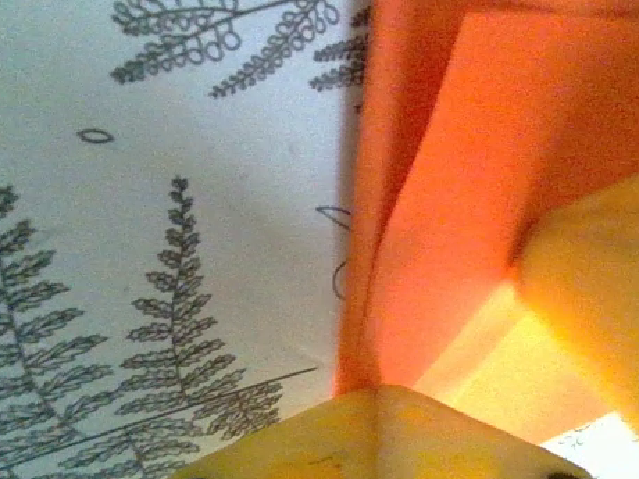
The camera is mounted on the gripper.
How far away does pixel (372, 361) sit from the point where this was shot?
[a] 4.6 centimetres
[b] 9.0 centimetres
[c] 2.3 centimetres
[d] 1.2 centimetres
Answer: [b]
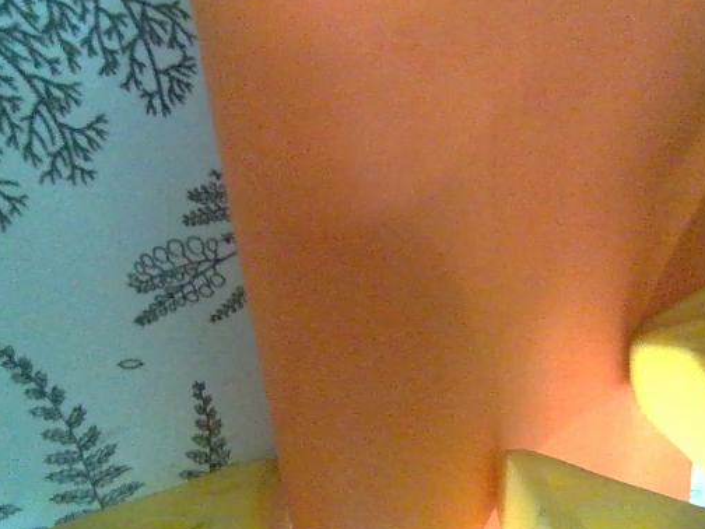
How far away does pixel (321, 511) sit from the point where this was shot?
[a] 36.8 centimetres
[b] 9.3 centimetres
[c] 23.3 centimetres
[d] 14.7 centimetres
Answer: [b]
